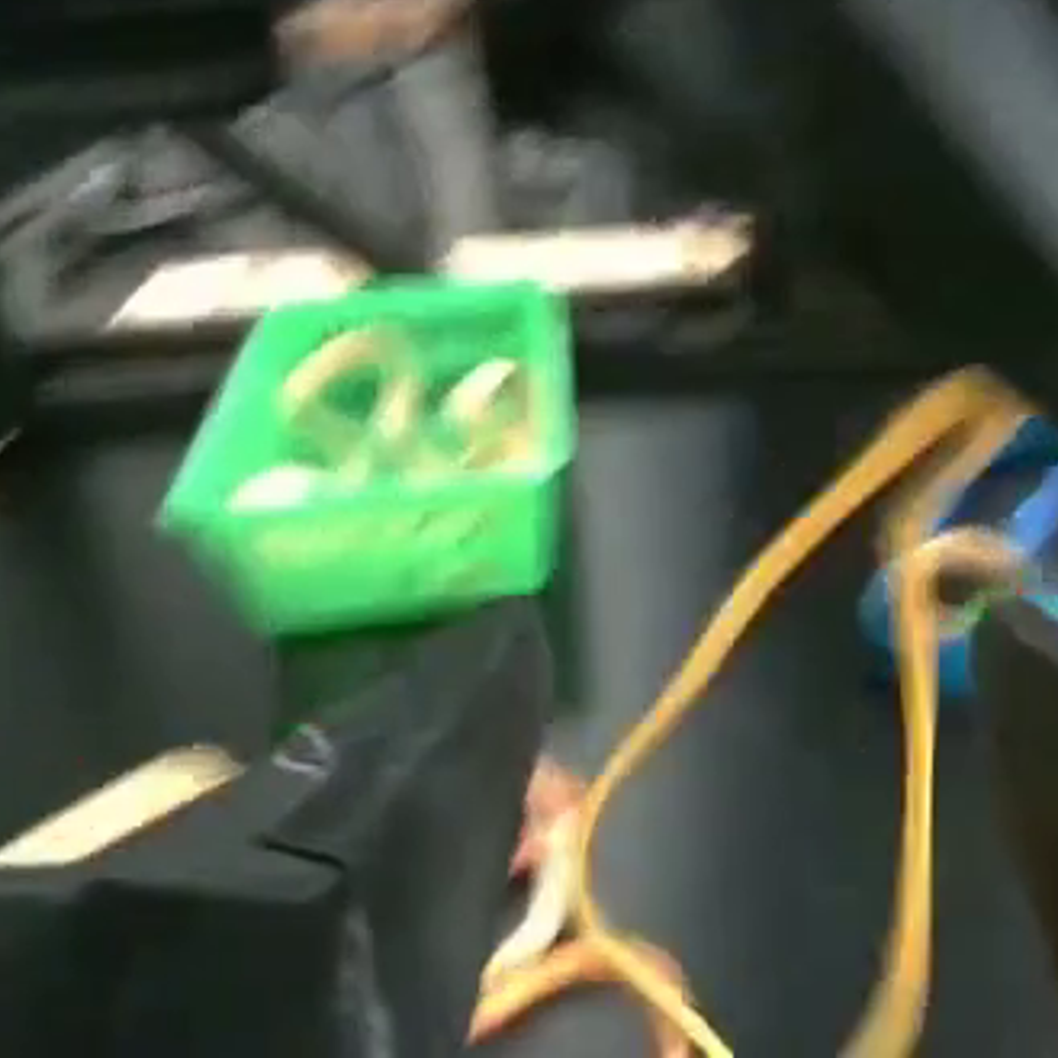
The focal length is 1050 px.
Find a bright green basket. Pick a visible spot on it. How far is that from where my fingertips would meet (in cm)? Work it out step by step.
Where the fingertips would meet: at (779, 649), depth ≈ 10.9 cm
Bright green basket: at (400, 548), depth ≈ 31.9 cm
Ahead = object depth - fingertip depth = 31.9 - 10.9 = 21.0 cm
Right of the fingertips ≈ -9.5 cm
Down from the fingertips ≈ 0.5 cm
Total distance = √(ahead² + right² + down²) = √(21.0² + (-9.5)² + 0.5²) = 23.1 cm
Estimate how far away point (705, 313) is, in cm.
49.0
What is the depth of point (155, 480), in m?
0.420
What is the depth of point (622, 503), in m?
0.388
